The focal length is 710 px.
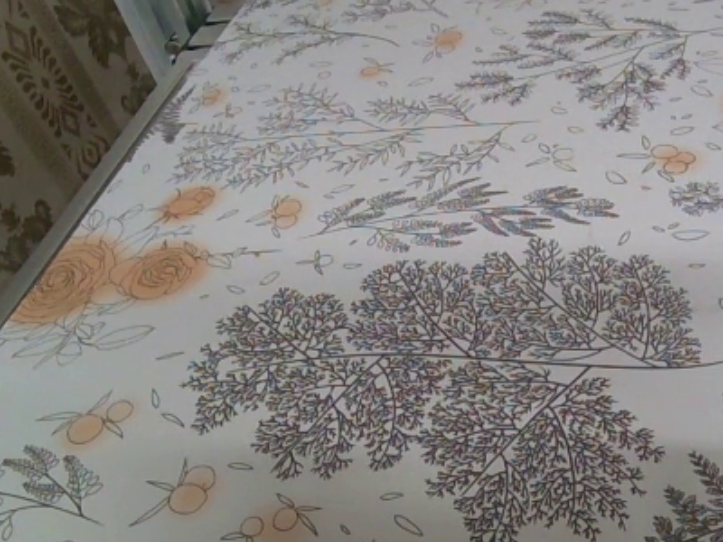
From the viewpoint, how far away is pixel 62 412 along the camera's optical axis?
0.760ft

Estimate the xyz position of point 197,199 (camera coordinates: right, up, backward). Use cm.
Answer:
(-6.5, 2.8, -29.8)

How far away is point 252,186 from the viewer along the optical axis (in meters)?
0.296

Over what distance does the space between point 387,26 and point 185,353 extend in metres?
0.214

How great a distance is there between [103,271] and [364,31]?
0.182 meters

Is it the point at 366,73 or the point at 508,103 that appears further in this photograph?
the point at 366,73

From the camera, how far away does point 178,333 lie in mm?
244

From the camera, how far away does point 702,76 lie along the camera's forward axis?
0.911 feet

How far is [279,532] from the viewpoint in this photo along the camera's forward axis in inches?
7.16

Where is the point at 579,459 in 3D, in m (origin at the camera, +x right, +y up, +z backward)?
(0.056, -0.049, -0.174)

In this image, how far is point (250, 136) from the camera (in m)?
0.323

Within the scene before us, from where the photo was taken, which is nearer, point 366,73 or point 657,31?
point 657,31

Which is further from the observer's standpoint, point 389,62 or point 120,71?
point 120,71

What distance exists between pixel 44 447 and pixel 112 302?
5.9 centimetres

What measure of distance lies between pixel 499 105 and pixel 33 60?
254 millimetres

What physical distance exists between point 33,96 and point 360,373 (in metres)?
0.279

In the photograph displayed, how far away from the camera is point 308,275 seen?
9.82 inches

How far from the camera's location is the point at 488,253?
235 mm

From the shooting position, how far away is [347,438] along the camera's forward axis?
0.197 m

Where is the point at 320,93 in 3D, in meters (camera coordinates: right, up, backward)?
(-0.018, 0.082, -0.337)

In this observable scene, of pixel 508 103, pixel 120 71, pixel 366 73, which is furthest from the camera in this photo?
pixel 120 71

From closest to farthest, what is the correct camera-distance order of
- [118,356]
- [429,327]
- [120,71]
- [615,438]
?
[615,438], [429,327], [118,356], [120,71]

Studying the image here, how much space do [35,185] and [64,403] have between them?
19.7 centimetres
